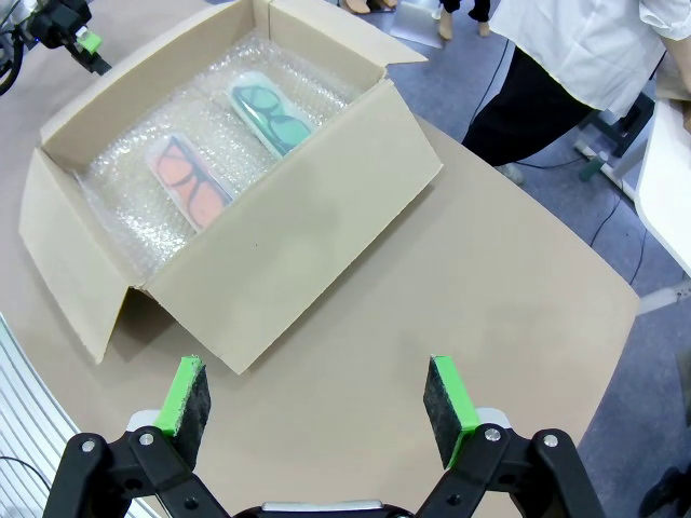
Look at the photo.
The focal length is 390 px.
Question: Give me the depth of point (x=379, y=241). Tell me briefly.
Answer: The range from the camera to point (x=379, y=241) is 448 millimetres.

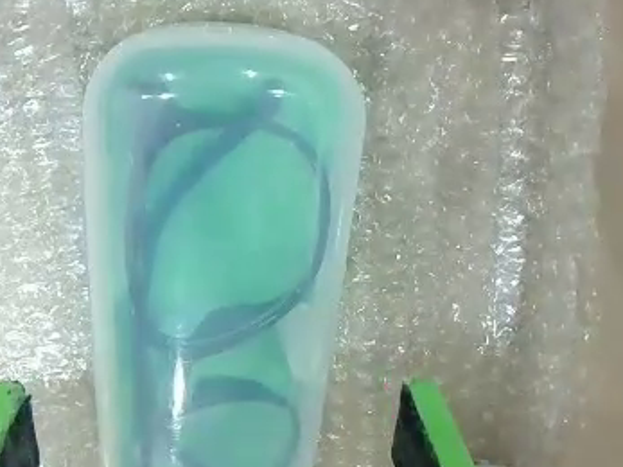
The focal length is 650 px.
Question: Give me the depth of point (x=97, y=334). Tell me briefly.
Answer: The range from the camera to point (x=97, y=334) is 149 millimetres.

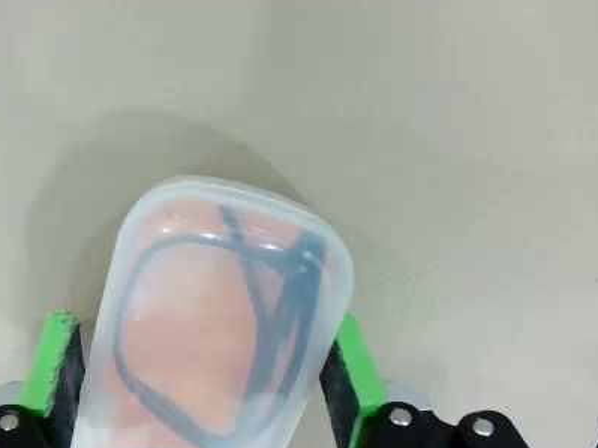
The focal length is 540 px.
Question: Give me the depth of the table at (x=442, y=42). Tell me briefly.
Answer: The range from the camera to the table at (x=442, y=42) is 145 millimetres.

